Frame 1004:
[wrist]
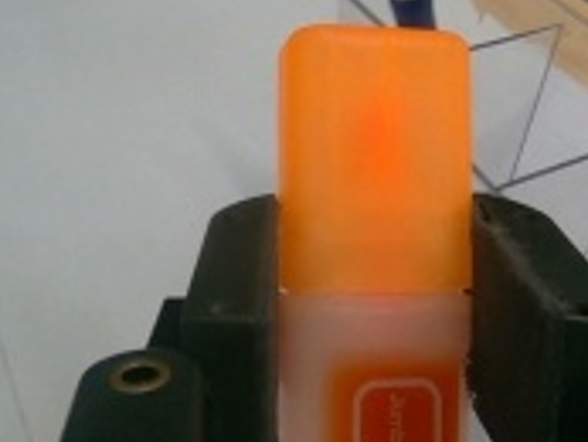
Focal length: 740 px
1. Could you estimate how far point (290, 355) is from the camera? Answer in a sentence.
I'd say 9.2 cm.
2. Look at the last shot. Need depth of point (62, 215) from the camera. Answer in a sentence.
Point (62, 215) sits about 29.7 cm away.
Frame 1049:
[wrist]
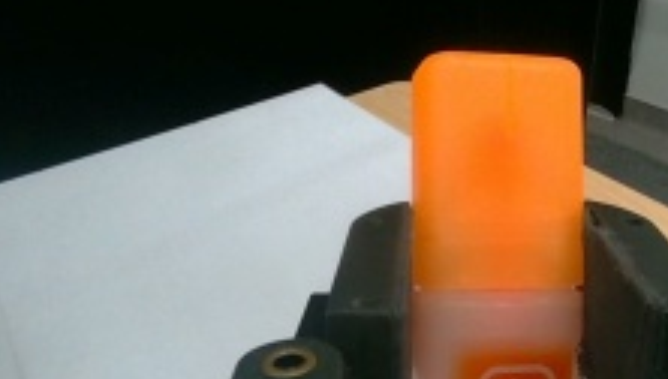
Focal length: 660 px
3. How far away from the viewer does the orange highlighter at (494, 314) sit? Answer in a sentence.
It's 9.0 cm away.
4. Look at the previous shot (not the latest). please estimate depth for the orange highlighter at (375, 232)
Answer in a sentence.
The depth is 9.5 cm.
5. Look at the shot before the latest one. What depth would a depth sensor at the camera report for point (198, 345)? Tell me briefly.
About 7.3 cm.
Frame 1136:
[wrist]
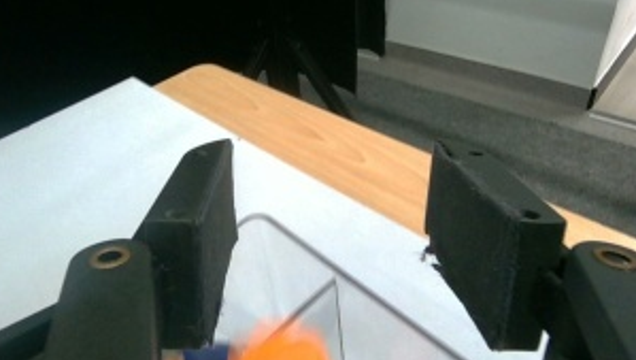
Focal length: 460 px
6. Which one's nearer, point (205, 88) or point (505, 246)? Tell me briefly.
Point (505, 246), it seems.
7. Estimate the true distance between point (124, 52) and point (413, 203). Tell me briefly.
Looks like 91.3 cm.
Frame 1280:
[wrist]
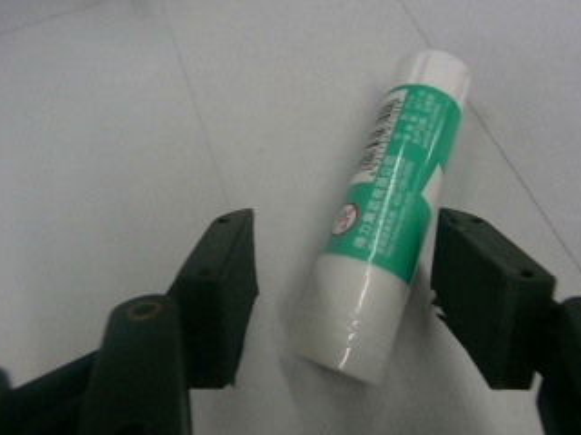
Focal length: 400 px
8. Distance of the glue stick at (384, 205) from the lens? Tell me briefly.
9.9 cm from the camera.
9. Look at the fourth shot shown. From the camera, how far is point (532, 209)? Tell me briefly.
Roughly 12.1 cm.
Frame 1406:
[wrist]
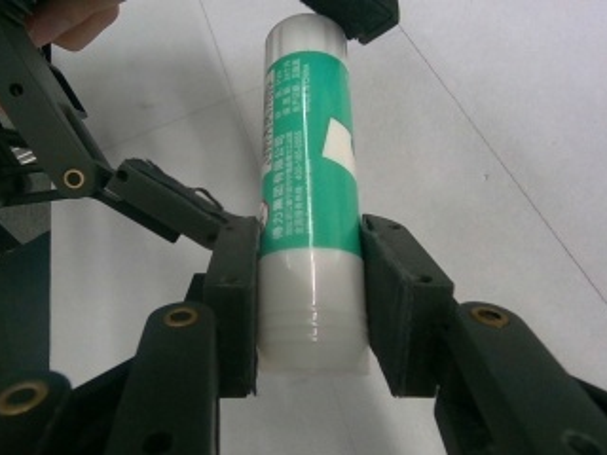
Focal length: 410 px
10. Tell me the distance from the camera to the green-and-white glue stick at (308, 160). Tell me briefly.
About 8.4 cm.
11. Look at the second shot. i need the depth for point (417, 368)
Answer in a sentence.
That's 9.0 cm.
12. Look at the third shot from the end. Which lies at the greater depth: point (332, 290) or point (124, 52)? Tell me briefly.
Farther: point (124, 52)
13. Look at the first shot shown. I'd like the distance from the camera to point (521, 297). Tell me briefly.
Approximately 8.0 cm.
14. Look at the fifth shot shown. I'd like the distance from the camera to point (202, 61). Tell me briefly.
Roughly 23.0 cm.
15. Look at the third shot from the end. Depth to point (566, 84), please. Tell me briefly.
Somewhere near 145.9 cm.
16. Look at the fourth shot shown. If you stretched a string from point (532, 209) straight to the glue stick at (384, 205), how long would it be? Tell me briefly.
approx 5.7 cm
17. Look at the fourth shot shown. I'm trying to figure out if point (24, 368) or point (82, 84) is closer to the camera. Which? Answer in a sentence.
Pretty sure it's point (24, 368).
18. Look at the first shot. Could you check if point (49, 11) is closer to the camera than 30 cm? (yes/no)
no
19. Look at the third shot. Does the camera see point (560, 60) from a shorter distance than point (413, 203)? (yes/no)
no
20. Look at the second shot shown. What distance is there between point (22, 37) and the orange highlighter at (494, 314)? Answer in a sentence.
It's about 98.4 cm.
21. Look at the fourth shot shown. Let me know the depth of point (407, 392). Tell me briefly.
10.6 cm from the camera.
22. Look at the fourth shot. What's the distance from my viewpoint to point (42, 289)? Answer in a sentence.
Point (42, 289) sits about 12.8 cm away.
